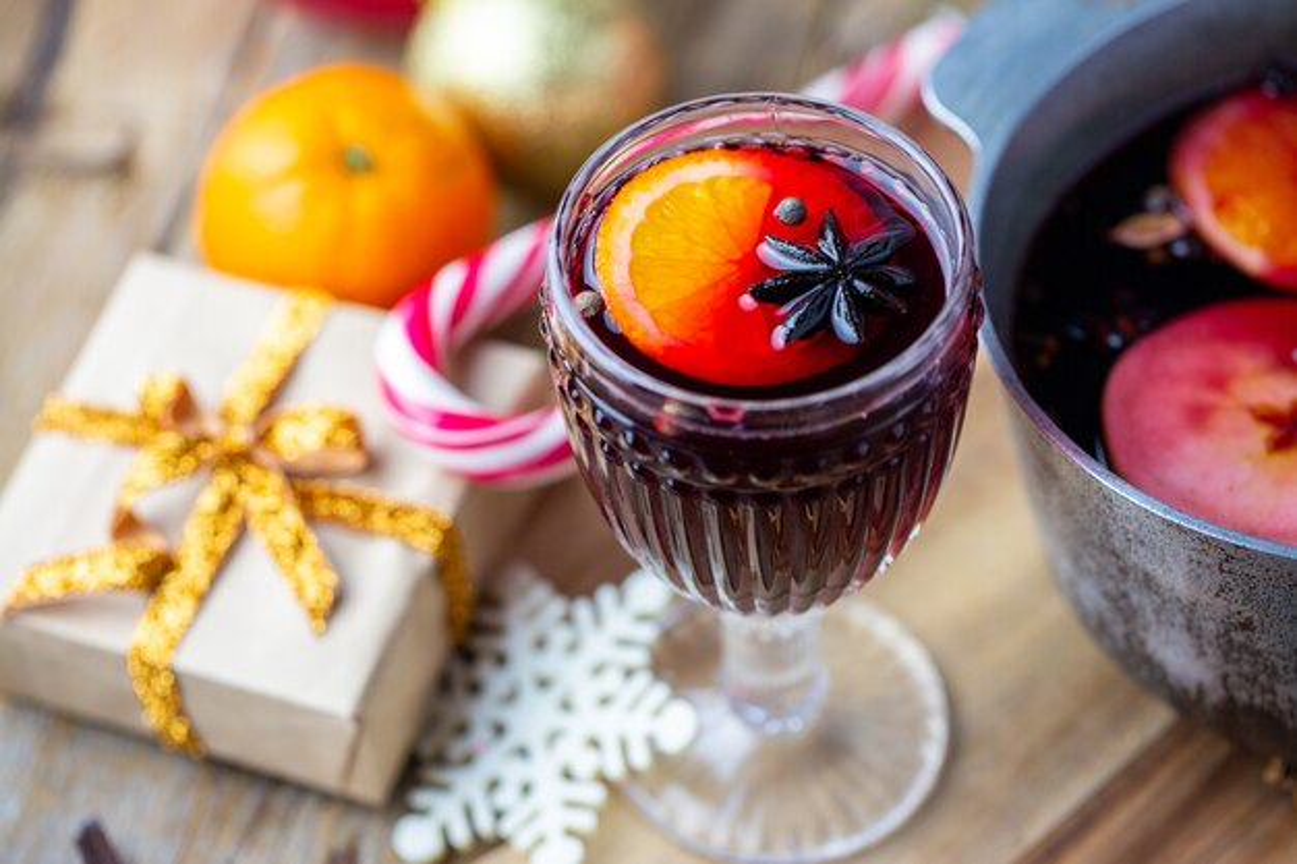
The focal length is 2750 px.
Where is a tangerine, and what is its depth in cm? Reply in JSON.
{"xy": [344, 187], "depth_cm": 58.0}
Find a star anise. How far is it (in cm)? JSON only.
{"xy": [833, 280], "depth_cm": 44.5}
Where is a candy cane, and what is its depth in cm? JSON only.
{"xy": [516, 291], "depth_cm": 58.2}
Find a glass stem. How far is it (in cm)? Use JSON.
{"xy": [773, 670], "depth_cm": 54.4}
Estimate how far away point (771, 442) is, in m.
0.436
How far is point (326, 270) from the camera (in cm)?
58.8
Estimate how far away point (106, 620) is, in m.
0.534
